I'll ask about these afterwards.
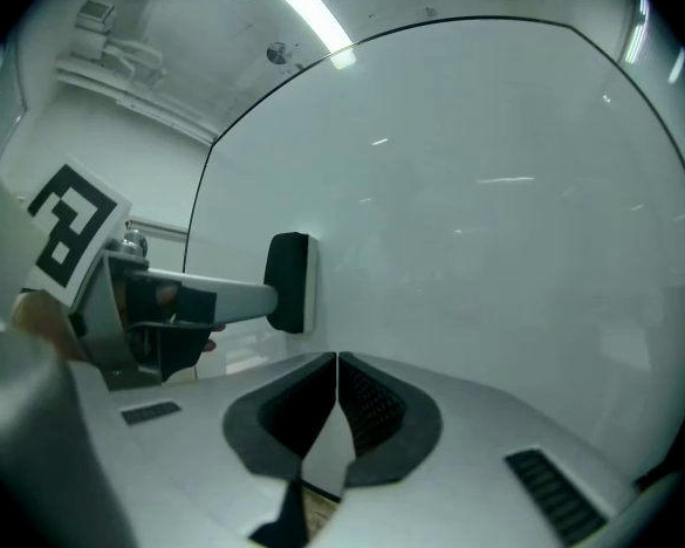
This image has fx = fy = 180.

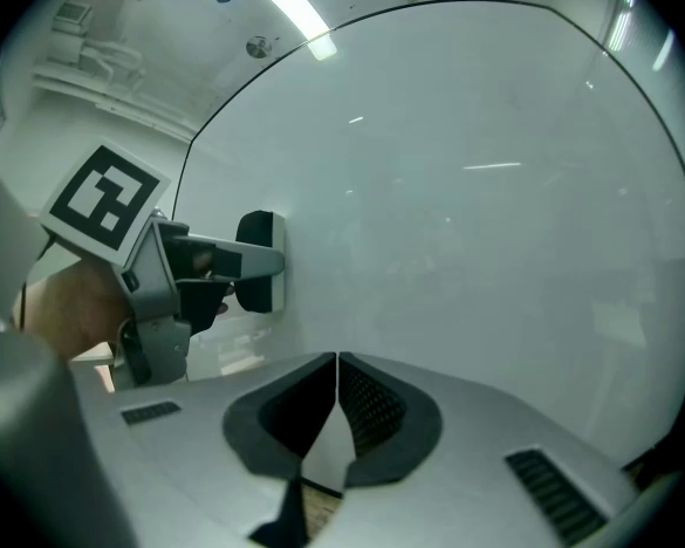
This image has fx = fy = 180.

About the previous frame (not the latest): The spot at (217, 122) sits 124 centimeters from the camera.
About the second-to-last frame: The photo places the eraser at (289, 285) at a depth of 17 centimeters.
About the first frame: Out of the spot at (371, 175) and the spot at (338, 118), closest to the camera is the spot at (371, 175).
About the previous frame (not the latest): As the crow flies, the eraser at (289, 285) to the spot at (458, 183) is 19 centimeters.
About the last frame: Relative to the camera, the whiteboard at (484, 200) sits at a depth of 11 centimeters.
